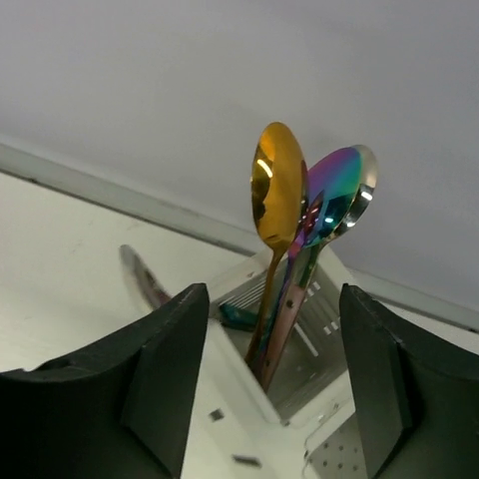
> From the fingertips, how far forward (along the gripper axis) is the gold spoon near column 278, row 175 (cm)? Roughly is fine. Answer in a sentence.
Only counting the approach direction, the gold spoon near column 278, row 175 is forward of the fingertip plane by 8 centimetres.
